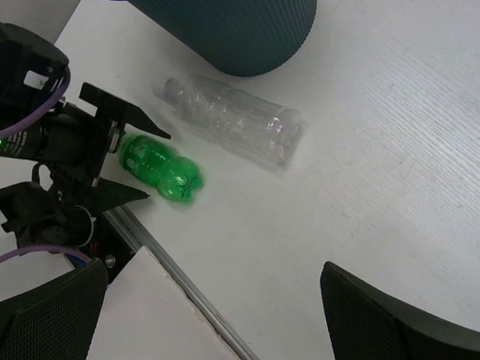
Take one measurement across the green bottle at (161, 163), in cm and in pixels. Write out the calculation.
Actual size ≈ 6.1 cm
Endpoints: (148, 184), (172, 148)
Size in the image = √((172 − 148)² + (184 − 148)²) = 43 px
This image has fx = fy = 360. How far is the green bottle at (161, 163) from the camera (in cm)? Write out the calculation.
Distance = focal length × actual size ÷ size in the image = 360 × 6.1 ÷ 43 = 51.1 cm
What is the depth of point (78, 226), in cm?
51.8
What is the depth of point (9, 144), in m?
0.336
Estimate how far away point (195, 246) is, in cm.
50.6
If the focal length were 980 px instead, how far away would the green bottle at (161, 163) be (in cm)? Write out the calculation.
Distance = focal length × actual size ÷ size in the image = 980 × 6.1 ÷ 43 = 139.0 cm
